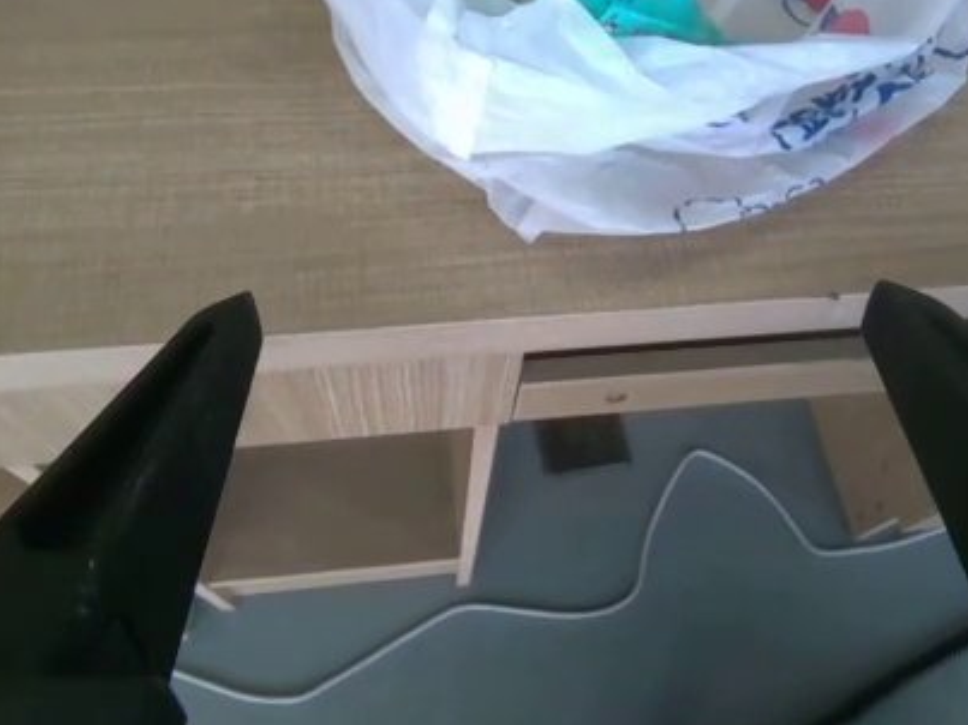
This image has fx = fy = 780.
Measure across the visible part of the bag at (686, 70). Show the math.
True size ≈ 27.3 cm
Endpoints: (349, 70), (966, 70)
Size in the image = 966 - 349 = 617 px
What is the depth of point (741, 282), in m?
0.31
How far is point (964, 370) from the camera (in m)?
0.10
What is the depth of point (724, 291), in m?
0.31
